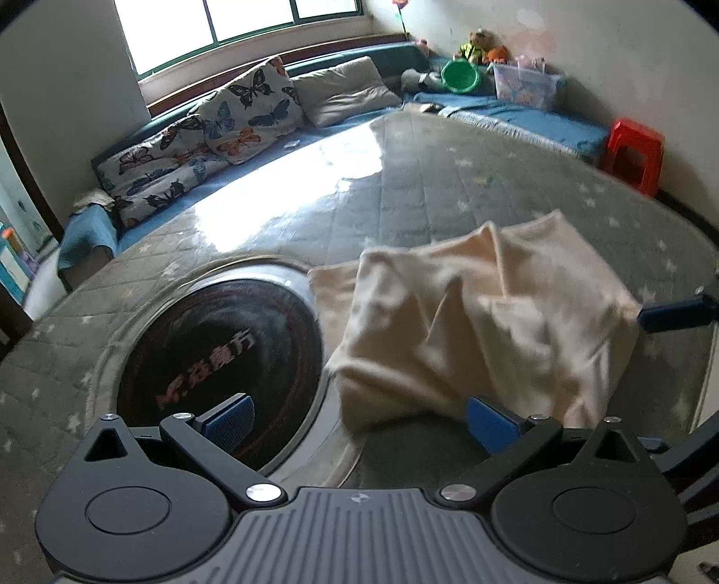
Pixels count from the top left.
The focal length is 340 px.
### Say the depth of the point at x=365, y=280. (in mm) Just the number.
254

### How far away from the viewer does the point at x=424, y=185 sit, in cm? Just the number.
41.3

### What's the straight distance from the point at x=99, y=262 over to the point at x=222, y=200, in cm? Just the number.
86.0

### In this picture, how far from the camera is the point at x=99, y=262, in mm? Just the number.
933

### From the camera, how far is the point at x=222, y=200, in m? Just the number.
0.484

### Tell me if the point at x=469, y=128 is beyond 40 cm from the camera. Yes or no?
Yes.

